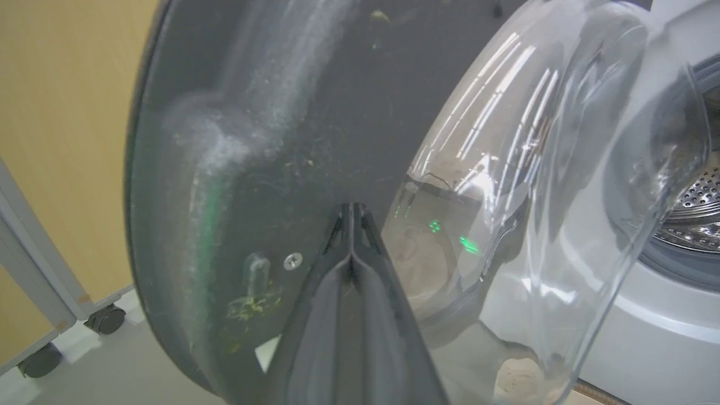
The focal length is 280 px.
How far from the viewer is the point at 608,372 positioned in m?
0.478

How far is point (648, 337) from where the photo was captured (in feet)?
1.354

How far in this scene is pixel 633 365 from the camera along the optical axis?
0.445 metres
